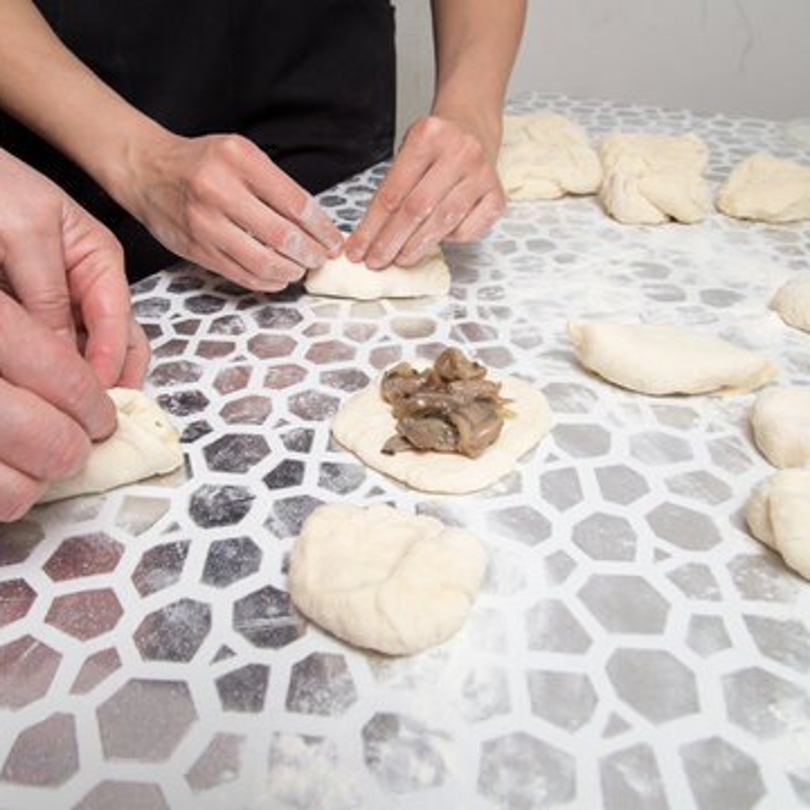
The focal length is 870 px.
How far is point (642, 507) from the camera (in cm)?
43.4
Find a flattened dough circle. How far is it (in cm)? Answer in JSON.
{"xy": [385, 577], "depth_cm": 37.8}
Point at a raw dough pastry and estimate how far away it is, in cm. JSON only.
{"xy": [442, 466], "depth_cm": 44.6}
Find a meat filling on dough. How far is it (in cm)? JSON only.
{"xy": [444, 406], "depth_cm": 45.5}
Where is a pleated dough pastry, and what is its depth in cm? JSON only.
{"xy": [124, 448], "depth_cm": 42.8}
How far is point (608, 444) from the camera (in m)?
0.471
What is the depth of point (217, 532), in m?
0.420
